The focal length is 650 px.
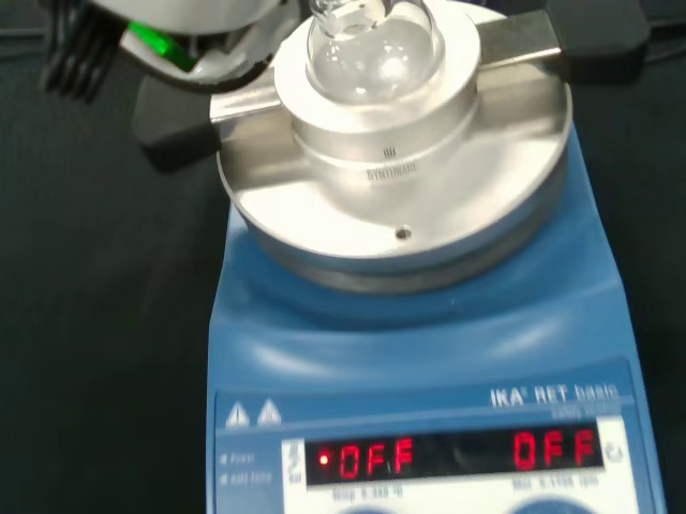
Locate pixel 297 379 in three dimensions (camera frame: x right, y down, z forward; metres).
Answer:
(-0.020, 0.051, 0.273)

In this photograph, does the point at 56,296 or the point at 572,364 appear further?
the point at 56,296

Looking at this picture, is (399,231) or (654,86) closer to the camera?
(399,231)

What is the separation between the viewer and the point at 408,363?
0.885 feet

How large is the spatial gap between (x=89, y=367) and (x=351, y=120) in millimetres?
186

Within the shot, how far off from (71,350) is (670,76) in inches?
14.04

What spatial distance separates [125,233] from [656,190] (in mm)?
284

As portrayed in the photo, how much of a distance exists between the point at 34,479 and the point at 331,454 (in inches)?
5.60

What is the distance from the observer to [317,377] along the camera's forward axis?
0.893 feet

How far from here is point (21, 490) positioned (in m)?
0.295

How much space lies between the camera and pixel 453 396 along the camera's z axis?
26.0cm

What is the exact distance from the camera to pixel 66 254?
1.213ft

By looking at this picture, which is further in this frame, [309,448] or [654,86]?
[654,86]

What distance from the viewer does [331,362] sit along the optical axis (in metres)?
0.275

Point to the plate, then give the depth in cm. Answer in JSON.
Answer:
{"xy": [396, 205], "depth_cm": 26.5}

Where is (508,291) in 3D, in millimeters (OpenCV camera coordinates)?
(70, 15, 282)

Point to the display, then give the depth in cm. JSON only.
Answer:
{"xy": [450, 456], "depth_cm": 25.0}

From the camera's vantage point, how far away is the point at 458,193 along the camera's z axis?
264 mm

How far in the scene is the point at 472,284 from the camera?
28.4 centimetres
